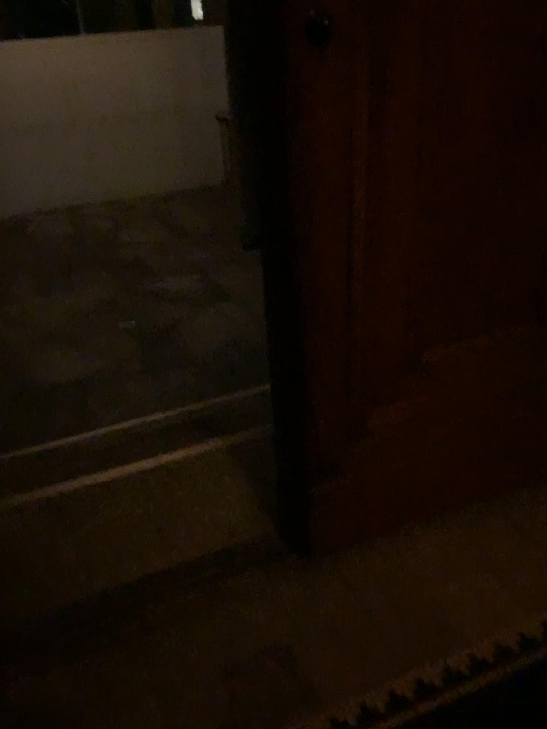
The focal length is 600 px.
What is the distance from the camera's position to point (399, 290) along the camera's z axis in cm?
159

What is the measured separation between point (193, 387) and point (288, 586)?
2.44m

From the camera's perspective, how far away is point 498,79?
1.43 m

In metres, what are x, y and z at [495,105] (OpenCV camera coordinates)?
(0.54, -0.61, 1.46)

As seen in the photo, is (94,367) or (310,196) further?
(94,367)

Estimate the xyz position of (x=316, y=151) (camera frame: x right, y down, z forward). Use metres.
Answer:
(0.10, -0.45, 1.31)

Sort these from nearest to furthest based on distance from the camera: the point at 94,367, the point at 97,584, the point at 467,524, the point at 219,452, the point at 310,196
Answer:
1. the point at 310,196
2. the point at 97,584
3. the point at 467,524
4. the point at 219,452
5. the point at 94,367

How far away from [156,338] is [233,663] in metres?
3.49

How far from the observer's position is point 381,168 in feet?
4.60

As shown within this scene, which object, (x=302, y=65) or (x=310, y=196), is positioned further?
(x=310, y=196)

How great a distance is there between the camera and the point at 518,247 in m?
1.70

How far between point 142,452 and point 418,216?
1.47m

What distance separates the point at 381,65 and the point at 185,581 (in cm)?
147

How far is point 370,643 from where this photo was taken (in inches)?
62.7

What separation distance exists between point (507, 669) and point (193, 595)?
0.86 m

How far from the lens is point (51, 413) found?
393cm

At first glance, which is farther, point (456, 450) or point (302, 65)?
point (456, 450)

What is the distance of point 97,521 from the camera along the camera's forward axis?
201 cm

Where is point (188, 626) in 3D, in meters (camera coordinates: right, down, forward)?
(-0.23, 0.75, 1.66)

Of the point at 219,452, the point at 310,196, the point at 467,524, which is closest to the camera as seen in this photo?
the point at 310,196

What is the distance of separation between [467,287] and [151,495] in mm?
1254

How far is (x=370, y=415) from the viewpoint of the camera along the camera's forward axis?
5.73 feet

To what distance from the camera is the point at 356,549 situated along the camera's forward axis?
1880 mm
